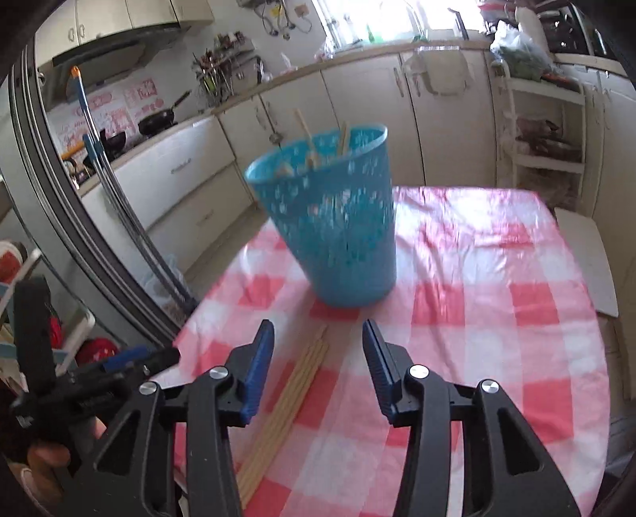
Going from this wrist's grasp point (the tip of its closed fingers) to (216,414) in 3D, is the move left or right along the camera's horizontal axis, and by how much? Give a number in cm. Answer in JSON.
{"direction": "left", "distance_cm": 3.1}

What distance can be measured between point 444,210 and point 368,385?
0.28 metres

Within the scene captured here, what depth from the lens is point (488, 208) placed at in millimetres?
296

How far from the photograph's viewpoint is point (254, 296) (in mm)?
314

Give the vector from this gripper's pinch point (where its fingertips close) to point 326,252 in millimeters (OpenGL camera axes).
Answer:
(6, 48, -69)

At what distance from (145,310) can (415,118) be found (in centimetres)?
117.0

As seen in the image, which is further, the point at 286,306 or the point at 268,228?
the point at 268,228

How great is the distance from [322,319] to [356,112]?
3.432 feet

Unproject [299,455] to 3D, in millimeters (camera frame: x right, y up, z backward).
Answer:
(-14, -148, -149)

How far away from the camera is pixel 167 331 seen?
18.91 inches

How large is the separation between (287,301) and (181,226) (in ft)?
3.62

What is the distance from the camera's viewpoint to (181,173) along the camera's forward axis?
105.6cm

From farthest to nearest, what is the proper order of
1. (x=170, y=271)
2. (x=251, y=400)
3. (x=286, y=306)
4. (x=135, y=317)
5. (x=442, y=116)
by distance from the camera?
(x=442, y=116) > (x=170, y=271) > (x=135, y=317) > (x=286, y=306) > (x=251, y=400)

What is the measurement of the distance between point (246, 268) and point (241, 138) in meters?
1.23

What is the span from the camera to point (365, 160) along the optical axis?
5.96 inches

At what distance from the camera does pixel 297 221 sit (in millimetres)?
180

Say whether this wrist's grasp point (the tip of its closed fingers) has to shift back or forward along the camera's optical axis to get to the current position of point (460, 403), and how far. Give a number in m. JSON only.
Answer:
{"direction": "back", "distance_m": 0.065}

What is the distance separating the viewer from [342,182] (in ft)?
0.51

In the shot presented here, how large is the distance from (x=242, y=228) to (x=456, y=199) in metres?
1.40

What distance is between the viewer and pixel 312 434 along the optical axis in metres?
0.16

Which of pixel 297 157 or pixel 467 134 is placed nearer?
pixel 297 157

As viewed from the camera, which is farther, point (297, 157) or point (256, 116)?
point (256, 116)

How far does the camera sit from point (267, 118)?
3.667 ft

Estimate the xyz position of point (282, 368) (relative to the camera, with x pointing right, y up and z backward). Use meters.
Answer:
(-0.035, -0.099, -0.222)

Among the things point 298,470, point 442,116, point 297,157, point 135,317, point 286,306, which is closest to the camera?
point 298,470

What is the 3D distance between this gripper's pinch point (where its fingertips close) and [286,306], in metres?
0.16

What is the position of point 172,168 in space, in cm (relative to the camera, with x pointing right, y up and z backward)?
(-72.9, 48.8, -99.6)
